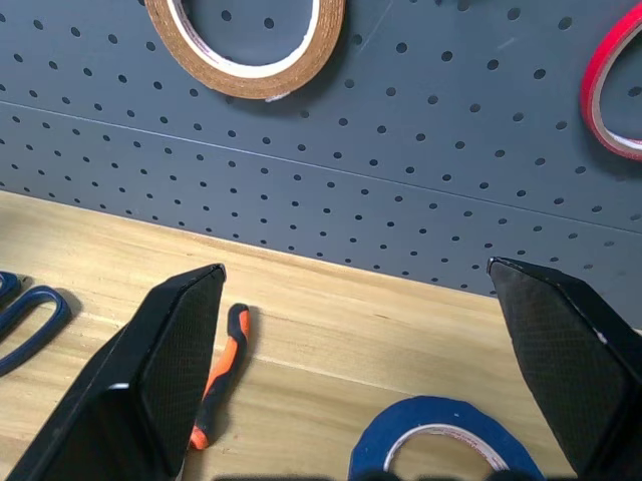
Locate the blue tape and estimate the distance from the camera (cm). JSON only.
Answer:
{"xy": [441, 442], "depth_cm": 23.8}

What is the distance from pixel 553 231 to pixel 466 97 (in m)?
0.113

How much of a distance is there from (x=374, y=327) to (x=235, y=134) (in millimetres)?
166

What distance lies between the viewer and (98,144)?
280mm

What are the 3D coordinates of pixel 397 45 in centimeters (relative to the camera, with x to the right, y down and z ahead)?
(4.1, -9.7, 19.5)

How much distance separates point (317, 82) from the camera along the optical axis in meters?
0.216

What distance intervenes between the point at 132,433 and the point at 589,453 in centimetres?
7.6

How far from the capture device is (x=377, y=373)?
26.5 cm

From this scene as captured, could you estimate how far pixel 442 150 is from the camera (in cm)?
23.1

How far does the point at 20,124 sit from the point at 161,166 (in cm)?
10.7

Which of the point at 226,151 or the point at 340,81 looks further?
the point at 226,151

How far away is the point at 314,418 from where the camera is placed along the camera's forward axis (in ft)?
0.789

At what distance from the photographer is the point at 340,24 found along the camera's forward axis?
19.0 centimetres

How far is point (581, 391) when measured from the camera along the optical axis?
2.71 inches

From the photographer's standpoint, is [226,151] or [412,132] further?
[226,151]

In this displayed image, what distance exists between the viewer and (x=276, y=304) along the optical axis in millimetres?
296

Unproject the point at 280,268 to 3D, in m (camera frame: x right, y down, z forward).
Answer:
(-0.028, 0.022, 0.317)

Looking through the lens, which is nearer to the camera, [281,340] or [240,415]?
[240,415]
